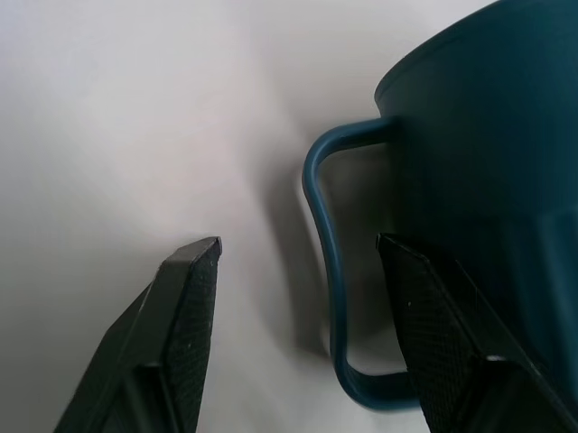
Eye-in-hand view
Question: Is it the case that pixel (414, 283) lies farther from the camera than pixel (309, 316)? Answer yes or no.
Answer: no

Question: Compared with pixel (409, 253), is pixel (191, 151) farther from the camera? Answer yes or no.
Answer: yes

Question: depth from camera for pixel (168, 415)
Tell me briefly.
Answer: The z-distance from the camera to pixel (168, 415) is 6.2 cm.

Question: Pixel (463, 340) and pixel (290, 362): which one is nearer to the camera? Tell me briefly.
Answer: Of pixel (463, 340) and pixel (290, 362), the shallower in depth is pixel (463, 340).

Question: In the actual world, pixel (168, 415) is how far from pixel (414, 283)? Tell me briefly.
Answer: The actual distance between pixel (168, 415) and pixel (414, 283) is close to 5.5 cm.

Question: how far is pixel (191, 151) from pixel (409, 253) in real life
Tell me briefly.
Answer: The vector from pixel (409, 253) to pixel (191, 151) has a length of 7.0 cm.

